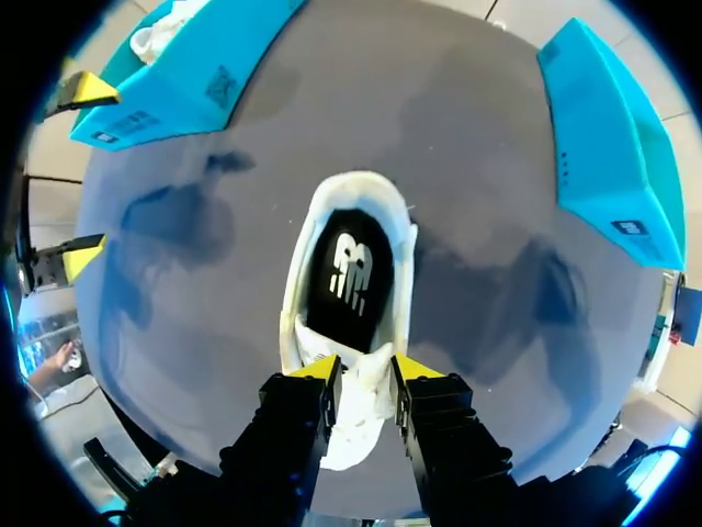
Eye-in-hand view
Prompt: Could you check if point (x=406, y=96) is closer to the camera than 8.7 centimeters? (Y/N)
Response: N

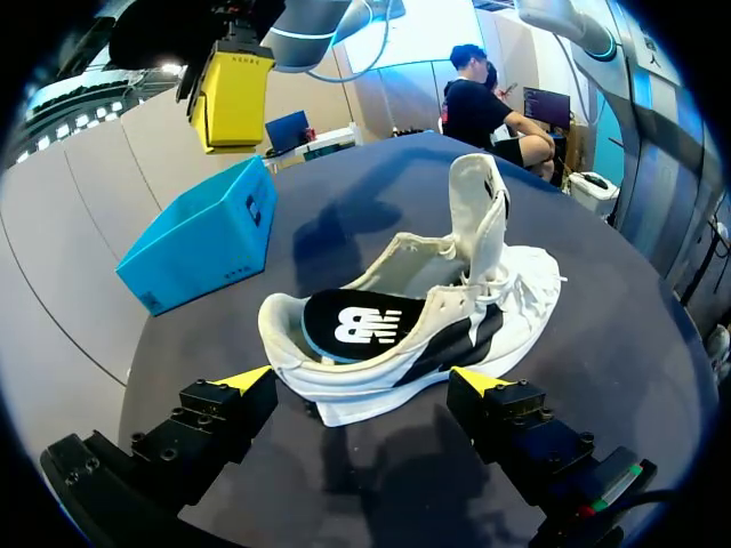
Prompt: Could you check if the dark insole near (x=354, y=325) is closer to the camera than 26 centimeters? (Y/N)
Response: Y

